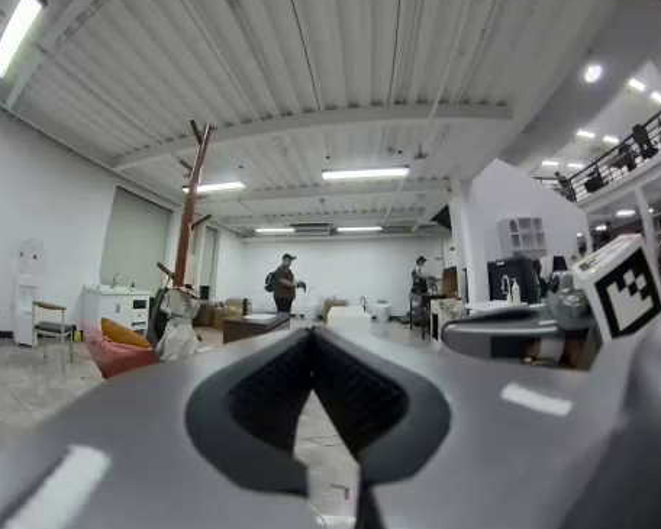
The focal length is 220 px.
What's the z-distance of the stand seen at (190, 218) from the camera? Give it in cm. 59.6 cm
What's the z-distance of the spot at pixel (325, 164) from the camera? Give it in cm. 295.8 cm
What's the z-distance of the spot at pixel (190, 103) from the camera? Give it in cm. 150.7 cm
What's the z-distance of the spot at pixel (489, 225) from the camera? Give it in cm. 342.3 cm
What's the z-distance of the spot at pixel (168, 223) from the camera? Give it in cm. 375.0 cm
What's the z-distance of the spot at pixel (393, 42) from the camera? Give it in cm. 110.2 cm
